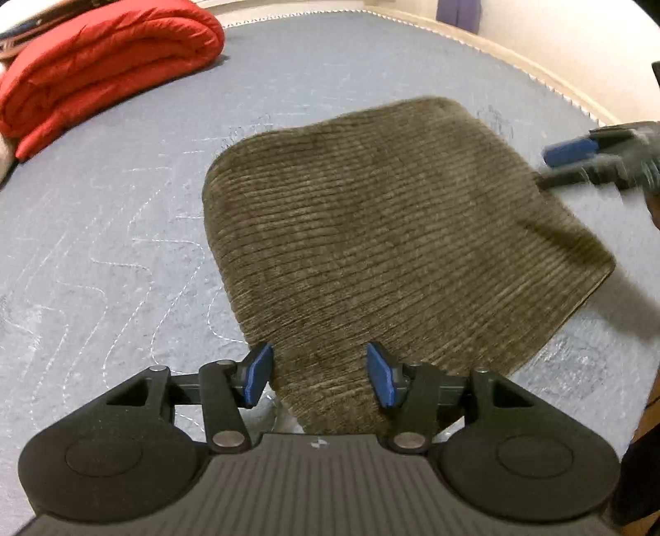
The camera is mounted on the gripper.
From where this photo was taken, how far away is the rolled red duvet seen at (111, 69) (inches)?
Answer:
16.9 inches.
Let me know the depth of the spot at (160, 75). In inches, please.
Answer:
20.4 inches.
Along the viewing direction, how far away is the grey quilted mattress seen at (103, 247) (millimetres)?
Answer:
264 millimetres.
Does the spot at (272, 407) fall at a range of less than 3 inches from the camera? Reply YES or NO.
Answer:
NO.
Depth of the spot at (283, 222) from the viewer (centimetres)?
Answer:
17.7 centimetres.
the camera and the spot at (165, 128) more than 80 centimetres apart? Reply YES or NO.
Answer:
NO.
